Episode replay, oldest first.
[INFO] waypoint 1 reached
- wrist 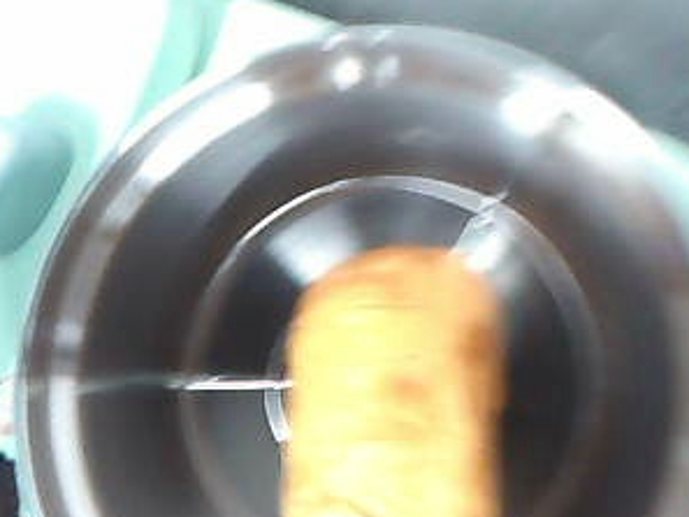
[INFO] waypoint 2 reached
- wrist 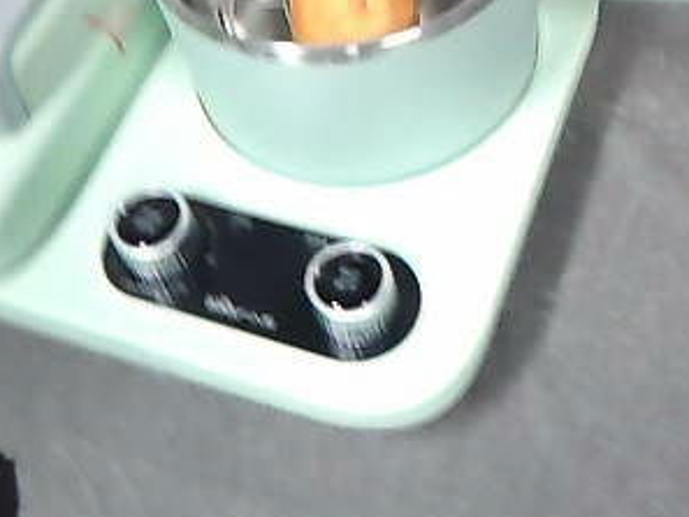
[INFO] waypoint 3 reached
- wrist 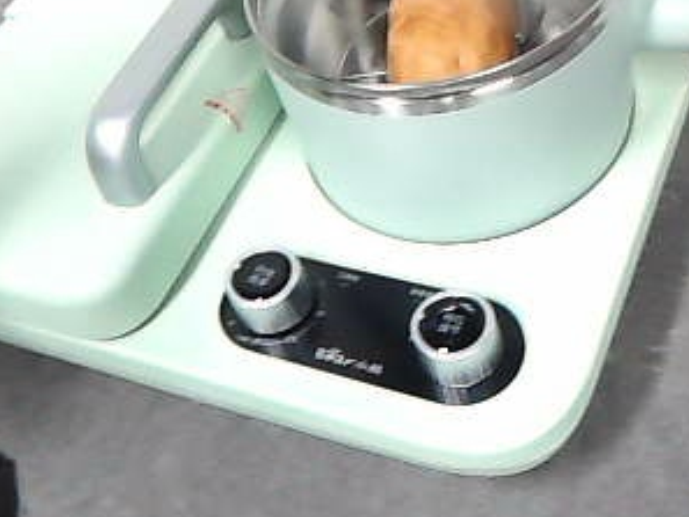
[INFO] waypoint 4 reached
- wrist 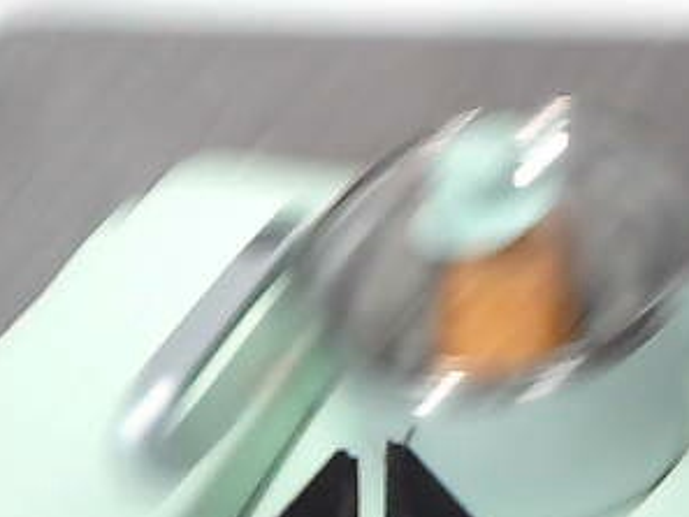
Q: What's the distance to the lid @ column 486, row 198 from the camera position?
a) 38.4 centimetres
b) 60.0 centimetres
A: a
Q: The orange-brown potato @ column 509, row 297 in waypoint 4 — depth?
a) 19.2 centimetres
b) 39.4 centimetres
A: b
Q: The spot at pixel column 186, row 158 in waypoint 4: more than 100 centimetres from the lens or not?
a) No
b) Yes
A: a
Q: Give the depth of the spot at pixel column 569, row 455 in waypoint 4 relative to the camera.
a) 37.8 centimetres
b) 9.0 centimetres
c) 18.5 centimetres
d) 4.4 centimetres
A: a
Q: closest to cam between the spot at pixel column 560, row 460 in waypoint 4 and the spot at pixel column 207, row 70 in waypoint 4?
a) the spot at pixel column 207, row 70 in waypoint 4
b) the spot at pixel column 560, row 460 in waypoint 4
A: b
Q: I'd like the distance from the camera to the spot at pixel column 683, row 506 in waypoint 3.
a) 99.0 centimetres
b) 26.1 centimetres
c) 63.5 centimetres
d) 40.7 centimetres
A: d
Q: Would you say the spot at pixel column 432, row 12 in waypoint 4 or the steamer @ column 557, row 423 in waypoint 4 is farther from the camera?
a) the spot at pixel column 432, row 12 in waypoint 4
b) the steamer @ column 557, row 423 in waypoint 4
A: a
